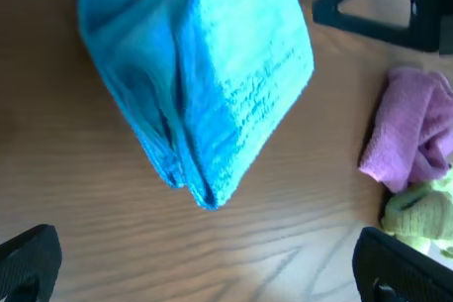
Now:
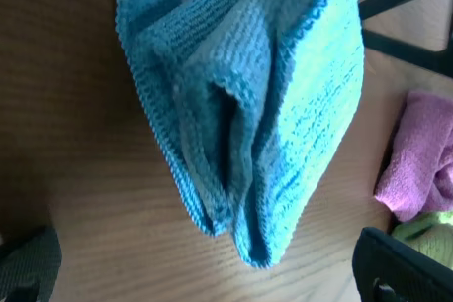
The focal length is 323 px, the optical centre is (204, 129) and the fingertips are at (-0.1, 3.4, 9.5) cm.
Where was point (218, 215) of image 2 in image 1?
[165, 162]
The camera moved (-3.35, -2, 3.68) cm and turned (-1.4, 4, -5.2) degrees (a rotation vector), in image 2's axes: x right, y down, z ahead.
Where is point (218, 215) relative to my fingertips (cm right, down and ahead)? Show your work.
In image 1: (165, 162)
Lens distortion: small
Without the rotation = (165, 162) rotated by (1.4, -4, 5.2) degrees = (140, 150)
Shift in x = 140 − 218 = -78 px
Pixels from centre = 140 − 204 = -64 px
Depth = (focal length × move right − pixels from centre × move ahead) ÷ shift = (323 × (-3.35) − (-64) × 3.68) ÷ (-78) = (-1082.05 − (-235.52)) ÷ (-78) = -846.53 ÷ (-78) = 10.9 cm
Right of the camera = (x − centre x) × depth ÷ focal length = (218 − 204) × 10.9 ÷ 323 = 0.5 cm
Down from the camera = (y − centre y) × depth ÷ focal length = (215 − 129) × 10.9 ÷ 323 = 2.9 cm
From the fingertips = (right, down, depth) − fingertips = (0.5, 2.9, 10.9) − (-0.1, 3.4, 9.5) = (0.6, -0.5, 1.4) cm
Between the fingers? maybe
